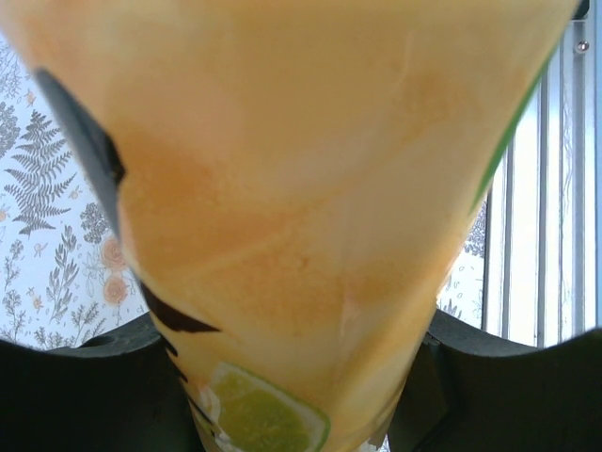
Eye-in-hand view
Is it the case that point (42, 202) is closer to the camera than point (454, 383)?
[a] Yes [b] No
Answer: b
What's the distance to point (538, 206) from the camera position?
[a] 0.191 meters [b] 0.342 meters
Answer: b
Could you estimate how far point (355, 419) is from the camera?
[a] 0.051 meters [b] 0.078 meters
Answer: b
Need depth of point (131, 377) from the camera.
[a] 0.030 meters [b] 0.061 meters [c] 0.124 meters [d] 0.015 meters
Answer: b
